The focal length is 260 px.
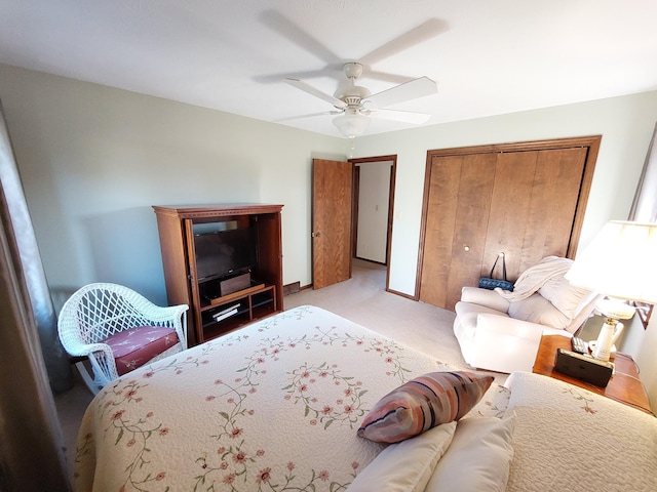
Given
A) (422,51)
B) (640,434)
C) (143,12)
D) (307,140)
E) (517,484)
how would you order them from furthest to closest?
1. (307,140)
2. (422,51)
3. (143,12)
4. (640,434)
5. (517,484)

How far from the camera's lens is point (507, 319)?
2.00m

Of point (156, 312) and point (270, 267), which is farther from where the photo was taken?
point (270, 267)

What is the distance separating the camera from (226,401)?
3.62 feet

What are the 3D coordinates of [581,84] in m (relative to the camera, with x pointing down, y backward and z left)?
(-1.17, -1.88, -1.84)

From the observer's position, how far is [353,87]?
60.6 inches

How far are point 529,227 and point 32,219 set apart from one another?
4225 mm

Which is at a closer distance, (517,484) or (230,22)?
(517,484)

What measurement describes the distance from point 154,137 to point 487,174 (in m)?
3.32

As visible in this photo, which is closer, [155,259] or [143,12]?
[143,12]

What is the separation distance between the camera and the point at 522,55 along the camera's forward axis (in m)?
1.49

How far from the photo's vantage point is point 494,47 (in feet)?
4.62

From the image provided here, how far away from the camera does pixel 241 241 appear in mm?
2758

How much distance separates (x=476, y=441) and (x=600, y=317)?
2551 millimetres

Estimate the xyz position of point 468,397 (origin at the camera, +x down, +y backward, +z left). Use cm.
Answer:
(54, -92, -50)

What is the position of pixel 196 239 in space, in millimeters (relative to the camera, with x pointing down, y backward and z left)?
(-60, -2338, 1190)

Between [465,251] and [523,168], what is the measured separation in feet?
3.37

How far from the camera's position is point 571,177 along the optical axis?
7.82 feet

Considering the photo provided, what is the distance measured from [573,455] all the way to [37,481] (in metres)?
1.78

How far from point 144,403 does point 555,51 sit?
269 cm

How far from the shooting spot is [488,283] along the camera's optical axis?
2.76m

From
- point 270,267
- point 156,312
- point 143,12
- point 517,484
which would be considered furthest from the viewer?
point 270,267

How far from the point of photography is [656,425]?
89cm
